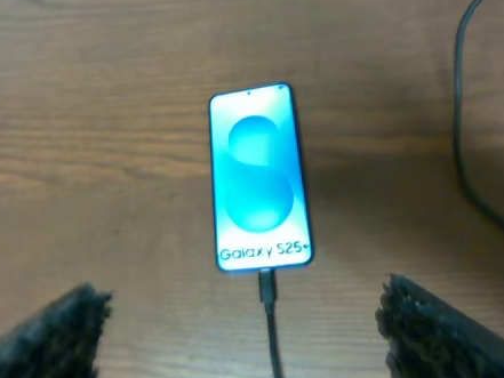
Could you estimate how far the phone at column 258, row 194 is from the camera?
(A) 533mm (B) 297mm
(B)
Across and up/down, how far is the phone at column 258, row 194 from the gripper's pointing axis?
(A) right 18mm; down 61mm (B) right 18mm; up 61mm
(A)
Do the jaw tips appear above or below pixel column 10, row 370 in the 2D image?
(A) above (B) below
(A)
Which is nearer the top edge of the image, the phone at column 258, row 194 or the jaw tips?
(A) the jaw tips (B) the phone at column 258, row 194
(B)
